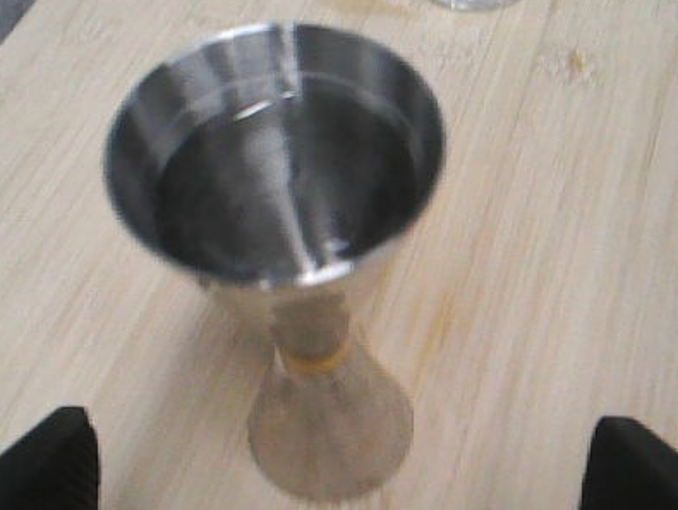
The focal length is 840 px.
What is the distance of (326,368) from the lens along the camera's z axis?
0.173 metres

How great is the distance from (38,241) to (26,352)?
36mm

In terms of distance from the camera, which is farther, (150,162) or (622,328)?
(622,328)

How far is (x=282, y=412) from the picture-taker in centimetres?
20.4

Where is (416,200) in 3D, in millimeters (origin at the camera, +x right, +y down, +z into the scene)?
(12, -9, 132)

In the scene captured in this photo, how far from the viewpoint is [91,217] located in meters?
0.252

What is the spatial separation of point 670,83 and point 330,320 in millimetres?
176

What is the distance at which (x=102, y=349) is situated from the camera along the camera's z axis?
0.229 metres

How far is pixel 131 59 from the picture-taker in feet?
0.941

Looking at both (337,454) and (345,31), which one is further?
(337,454)

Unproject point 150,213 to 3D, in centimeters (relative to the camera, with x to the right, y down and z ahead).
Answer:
(-3.1, -0.7, 13.7)

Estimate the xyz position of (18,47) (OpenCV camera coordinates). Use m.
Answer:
(-0.111, -0.072, 0.292)

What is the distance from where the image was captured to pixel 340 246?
0.480ft

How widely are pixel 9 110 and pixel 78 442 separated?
20.3cm

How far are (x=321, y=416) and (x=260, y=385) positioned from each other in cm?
2.5

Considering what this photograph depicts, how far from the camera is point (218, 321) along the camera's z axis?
0.760 feet

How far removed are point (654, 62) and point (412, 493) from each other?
16.0cm

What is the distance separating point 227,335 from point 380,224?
100 millimetres

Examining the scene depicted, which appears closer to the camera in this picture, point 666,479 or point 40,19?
point 666,479

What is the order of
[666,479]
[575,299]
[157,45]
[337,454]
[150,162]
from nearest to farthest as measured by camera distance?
[666,479] → [150,162] → [337,454] → [575,299] → [157,45]

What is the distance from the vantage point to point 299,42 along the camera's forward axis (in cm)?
14.2

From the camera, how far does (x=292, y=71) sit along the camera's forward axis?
5.68 inches

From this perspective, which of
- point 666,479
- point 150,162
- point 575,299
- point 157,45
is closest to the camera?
point 666,479
